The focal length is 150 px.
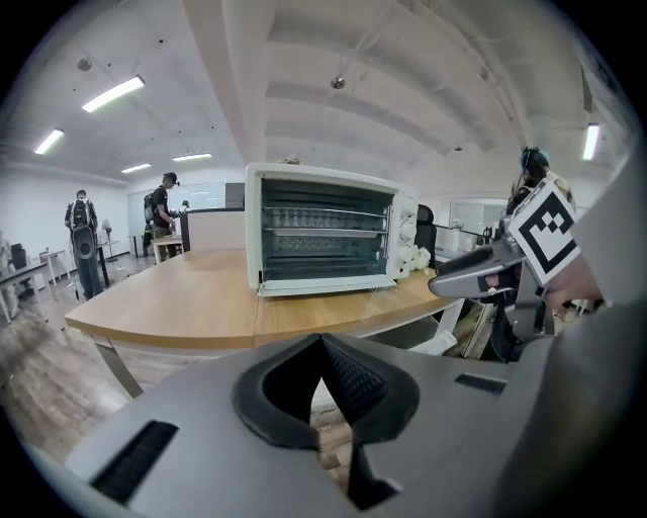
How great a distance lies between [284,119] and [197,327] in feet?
14.46

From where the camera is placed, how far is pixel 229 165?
3.88m

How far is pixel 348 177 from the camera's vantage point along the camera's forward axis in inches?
11.49

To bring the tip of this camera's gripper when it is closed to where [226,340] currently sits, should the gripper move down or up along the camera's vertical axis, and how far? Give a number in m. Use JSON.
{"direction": "down", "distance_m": 0.062}

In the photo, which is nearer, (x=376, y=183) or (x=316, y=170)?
(x=316, y=170)

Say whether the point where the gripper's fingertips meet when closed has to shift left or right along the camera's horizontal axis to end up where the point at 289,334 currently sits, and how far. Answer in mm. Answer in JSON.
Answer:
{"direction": "left", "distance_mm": 52}

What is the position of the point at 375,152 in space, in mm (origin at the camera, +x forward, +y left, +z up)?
(4066, -1783, 3423)

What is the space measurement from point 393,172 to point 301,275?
6.49 meters

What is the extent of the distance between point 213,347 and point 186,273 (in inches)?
14.48

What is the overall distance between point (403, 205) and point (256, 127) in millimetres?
2995

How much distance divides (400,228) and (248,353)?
1.308ft

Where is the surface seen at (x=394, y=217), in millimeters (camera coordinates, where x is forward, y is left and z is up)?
(353, -191, 110)

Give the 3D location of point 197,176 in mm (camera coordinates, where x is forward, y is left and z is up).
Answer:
(3654, 3790, 2624)

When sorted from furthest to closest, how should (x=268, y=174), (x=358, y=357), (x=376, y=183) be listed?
(x=376, y=183)
(x=268, y=174)
(x=358, y=357)

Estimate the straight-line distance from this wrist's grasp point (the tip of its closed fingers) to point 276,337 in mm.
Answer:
134

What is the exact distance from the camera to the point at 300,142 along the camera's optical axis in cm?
373.3

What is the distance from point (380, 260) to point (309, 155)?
5273mm

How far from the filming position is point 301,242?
544 millimetres

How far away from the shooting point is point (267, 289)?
11.52 inches

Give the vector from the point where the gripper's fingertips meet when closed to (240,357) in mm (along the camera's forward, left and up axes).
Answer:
(-40, 51, 0)

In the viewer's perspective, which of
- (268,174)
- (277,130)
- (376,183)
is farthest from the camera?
(277,130)

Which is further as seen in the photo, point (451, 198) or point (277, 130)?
point (451, 198)

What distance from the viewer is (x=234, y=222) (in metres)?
0.83

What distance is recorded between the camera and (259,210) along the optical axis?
272mm

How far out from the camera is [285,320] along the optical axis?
9.36 inches

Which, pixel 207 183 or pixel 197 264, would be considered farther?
pixel 207 183

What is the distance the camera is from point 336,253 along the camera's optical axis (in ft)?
1.91
